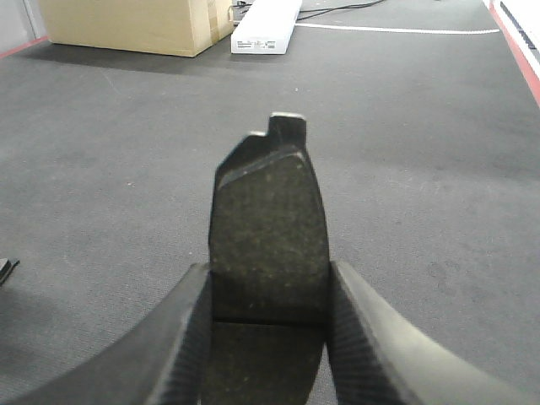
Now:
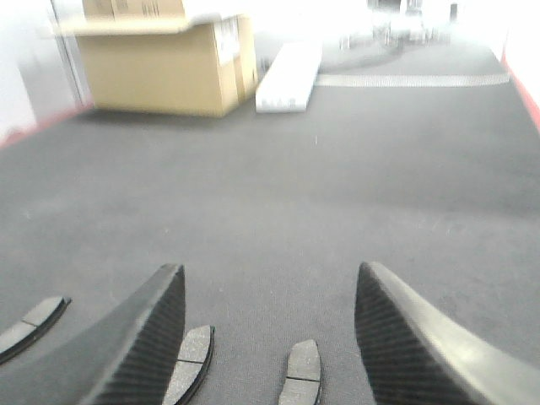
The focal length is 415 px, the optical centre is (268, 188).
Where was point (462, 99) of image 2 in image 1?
[451, 48]
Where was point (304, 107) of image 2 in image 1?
[283, 50]
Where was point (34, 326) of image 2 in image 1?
out of view
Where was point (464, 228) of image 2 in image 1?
[453, 189]
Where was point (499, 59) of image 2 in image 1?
[488, 6]
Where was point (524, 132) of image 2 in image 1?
[514, 87]
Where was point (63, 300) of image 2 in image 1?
[9, 262]
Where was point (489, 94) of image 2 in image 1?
[479, 45]
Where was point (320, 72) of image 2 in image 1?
[301, 14]
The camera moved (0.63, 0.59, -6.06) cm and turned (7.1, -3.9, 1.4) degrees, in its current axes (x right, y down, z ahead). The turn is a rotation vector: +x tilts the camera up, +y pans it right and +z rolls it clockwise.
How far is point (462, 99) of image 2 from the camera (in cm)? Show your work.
Same point in image 1: (451, 48)
Lens distortion: small
Without the rotation = (451, 48) rotated by (-7.1, 3.9, -1.4) degrees = (476, 95)
Disparity in x = 476 - 462 = 14 px
Pixels from centre = 476 - 268 = 208 px
Depth = (focal length * move right - pixels from centre * move ahead) / disparity = (415 * 0.63 - 208 * (-6.06)) / 14 = (261.45 - (-1260.48)) / 14 = 1521.93 / 14 = 108.7 cm
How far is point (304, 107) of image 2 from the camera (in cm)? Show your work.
Same point in image 1: (283, 50)
Lens distortion: small
Without the rotation = (283, 50) rotated by (-7.1, 3.9, -1.4) degrees = (308, 104)
Disparity in x = 308 - 304 = 4 px, too small to triangulate
Estimated depth ~ 114.0 cm
